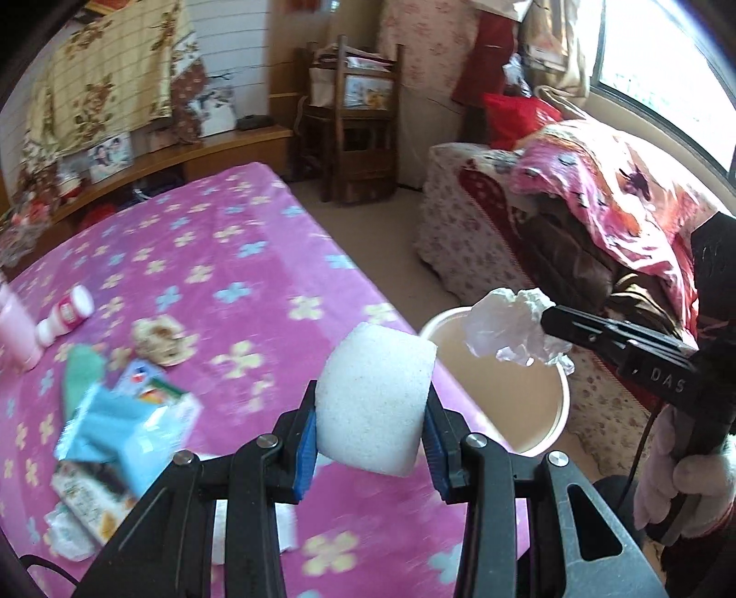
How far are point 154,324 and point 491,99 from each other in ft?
3.820

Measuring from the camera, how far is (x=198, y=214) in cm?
44.5

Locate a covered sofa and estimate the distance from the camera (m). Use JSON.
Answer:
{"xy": [570, 224], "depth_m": 0.506}

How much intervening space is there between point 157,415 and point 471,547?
0.720ft

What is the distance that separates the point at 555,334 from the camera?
0.459 feet

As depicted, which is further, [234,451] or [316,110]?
[316,110]

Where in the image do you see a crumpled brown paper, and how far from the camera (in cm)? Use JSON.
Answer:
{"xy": [159, 338], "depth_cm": 22.2}

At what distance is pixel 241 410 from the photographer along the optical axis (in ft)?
0.728

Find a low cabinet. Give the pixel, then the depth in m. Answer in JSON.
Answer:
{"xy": [193, 157], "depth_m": 0.977}

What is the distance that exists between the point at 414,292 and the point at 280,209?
2.102 feet

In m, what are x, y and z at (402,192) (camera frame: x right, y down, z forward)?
(0.215, -0.750, 1.599)

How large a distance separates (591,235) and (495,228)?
27.1cm

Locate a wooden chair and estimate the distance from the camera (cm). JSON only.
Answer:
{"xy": [364, 129], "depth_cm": 125.6}

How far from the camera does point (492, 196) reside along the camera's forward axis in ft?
2.111

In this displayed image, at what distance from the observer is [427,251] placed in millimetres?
1035

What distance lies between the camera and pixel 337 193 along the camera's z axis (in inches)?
53.55

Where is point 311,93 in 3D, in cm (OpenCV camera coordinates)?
(-31.1, -123.1, 117.9)

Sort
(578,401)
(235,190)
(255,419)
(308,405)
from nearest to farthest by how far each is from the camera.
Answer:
(308,405) → (255,419) → (235,190) → (578,401)

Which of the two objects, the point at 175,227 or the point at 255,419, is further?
the point at 175,227

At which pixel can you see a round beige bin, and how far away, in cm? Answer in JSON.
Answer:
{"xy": [529, 414], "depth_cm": 43.3}

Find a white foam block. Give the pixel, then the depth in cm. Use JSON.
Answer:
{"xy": [375, 400], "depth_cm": 9.3}

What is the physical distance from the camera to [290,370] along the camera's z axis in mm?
256

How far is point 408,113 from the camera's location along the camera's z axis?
1.270m
